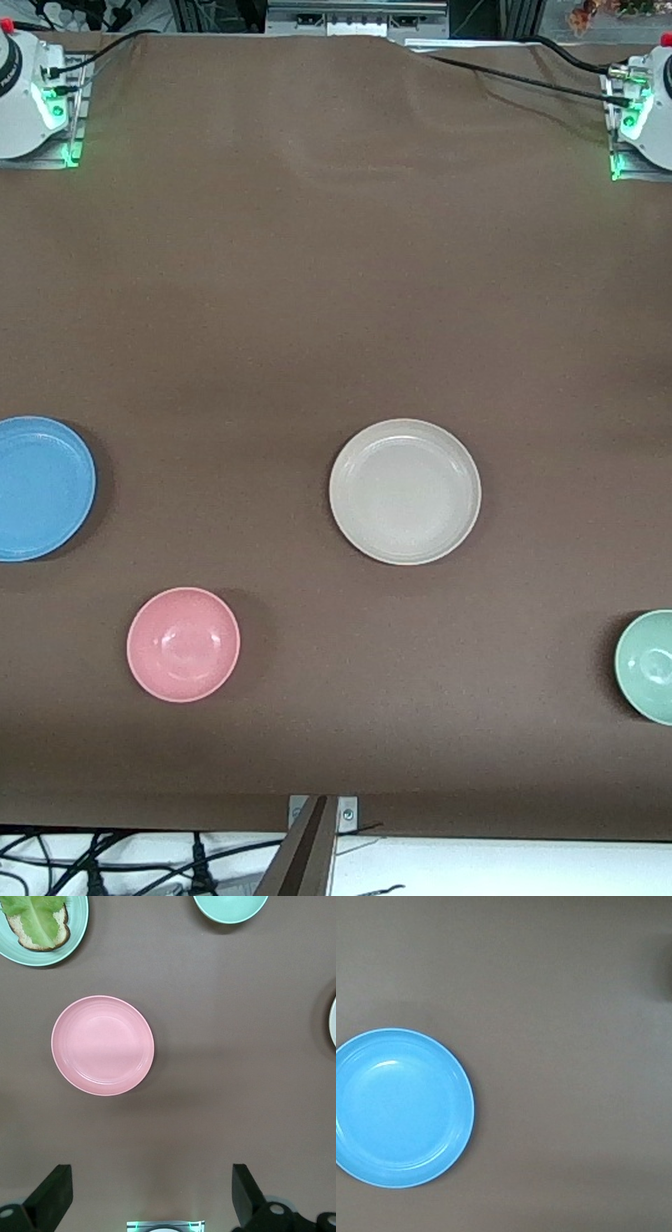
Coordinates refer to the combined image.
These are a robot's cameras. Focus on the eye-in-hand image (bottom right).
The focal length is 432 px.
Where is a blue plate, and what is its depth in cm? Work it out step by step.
Position in the image: (393, 1107)
Edge pixels: (394, 1029), (394, 1187)
Size in the image = 1187 - 1029 = 158 px
Physical size ≈ 20.0 cm
Depth = focal length × physical size / size in the image = 432 × 20.0 / 158 = 54.7 cm
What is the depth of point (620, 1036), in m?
0.53
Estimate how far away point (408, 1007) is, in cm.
53.4
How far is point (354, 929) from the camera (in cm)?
52.1
